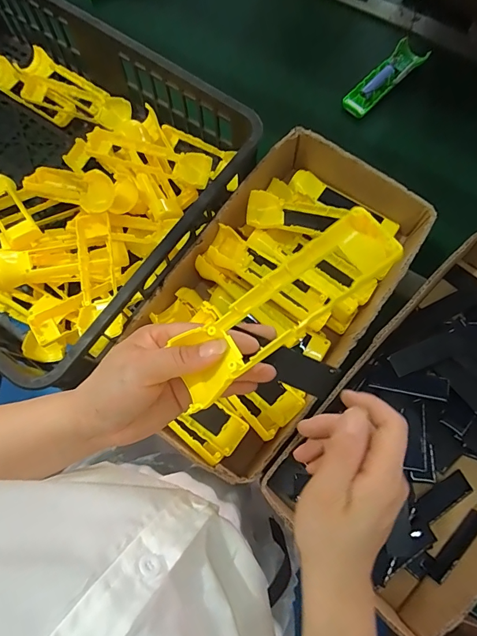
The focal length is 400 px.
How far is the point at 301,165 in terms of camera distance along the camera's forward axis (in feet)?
1.914

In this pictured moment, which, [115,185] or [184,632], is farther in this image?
[115,185]

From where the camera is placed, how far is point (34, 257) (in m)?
0.526

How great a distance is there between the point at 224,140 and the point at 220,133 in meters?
0.014

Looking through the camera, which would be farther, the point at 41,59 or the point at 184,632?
the point at 41,59

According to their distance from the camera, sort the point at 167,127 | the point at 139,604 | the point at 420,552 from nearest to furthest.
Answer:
the point at 139,604 < the point at 420,552 < the point at 167,127

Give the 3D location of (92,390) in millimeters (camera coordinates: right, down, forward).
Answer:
(-98, 49, 269)

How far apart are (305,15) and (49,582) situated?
0.956 metres

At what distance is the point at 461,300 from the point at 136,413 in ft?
1.545

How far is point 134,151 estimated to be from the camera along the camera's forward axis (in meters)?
0.567

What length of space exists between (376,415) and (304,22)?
832mm

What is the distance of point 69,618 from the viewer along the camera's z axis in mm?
183

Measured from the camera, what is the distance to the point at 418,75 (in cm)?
68.5

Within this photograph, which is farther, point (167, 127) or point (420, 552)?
point (167, 127)

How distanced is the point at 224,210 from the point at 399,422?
0.353 metres

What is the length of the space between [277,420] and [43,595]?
12.69 inches

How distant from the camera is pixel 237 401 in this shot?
45.9cm

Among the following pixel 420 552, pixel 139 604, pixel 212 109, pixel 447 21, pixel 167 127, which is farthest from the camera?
pixel 447 21

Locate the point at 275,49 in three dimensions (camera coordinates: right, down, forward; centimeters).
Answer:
(7.5, -54.2, 81.0)

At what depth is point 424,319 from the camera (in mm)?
532

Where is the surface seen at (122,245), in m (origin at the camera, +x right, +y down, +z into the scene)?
(-0.155, -0.097, 0.536)

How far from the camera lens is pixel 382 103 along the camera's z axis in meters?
0.707

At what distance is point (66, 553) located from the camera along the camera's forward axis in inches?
7.96
